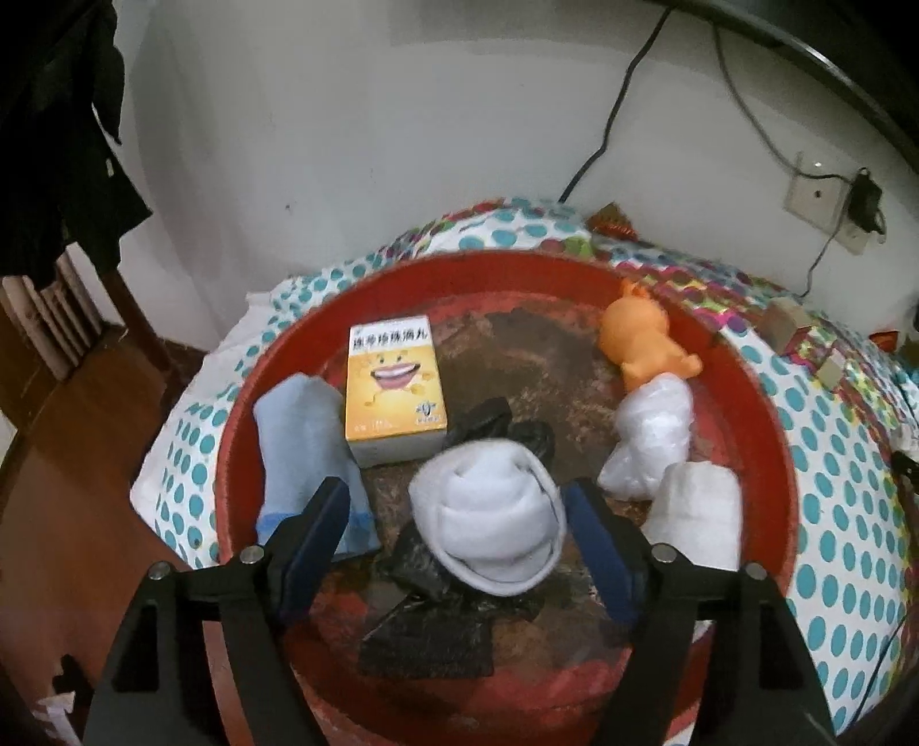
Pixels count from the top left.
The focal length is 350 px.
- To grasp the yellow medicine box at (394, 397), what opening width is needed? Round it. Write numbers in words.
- Five centimetres.
